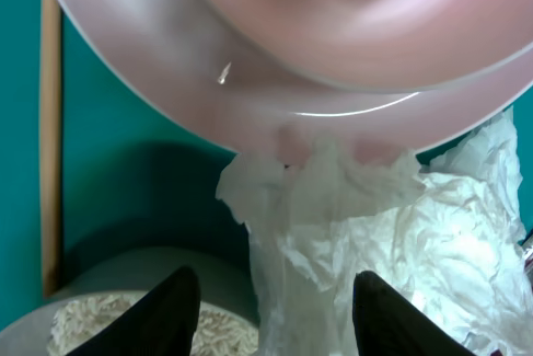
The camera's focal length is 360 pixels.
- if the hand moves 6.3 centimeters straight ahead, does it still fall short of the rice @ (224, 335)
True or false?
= False.
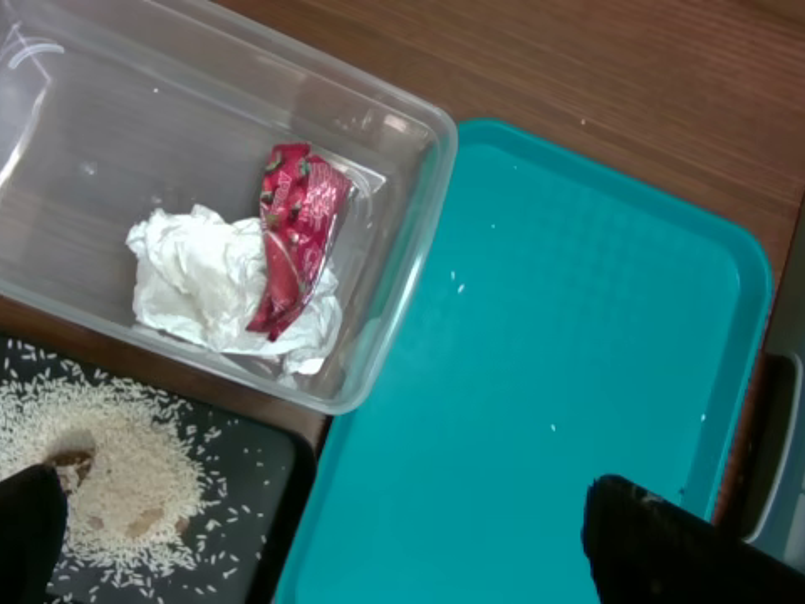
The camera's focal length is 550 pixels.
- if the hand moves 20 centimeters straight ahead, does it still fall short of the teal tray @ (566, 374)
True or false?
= True.
